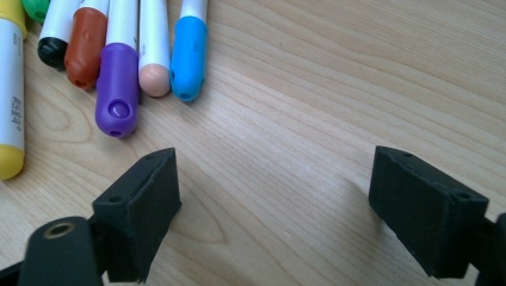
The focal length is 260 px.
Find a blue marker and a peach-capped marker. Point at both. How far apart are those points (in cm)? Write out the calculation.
Blue marker: at (190, 41), depth ≈ 12.6 cm
Peach-capped marker: at (153, 35), depth ≈ 12.9 cm
Gap in the image plane ≈ 2.0 cm
Depth gap = 12.9 − 12.6 = 0.3 cm
Total distance = √(gap in the image plane² + depth gap²) = √(2.0² + 0.3²) = 2.0 cm
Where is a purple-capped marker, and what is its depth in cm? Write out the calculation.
Location: (118, 89)
Edges: (100, 67), (137, 69)
Span in pixels = √((137 − 100)² + (69 − 67)²) = 37 px
Actual span ≈ 1.6 cm
Distance = focal length × actual span ÷ span in pixels = 260 × 1.6 ÷ 37 = 11.2 cm
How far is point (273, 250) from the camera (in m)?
0.10
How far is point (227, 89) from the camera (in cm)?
13.1
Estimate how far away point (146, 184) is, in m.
0.07
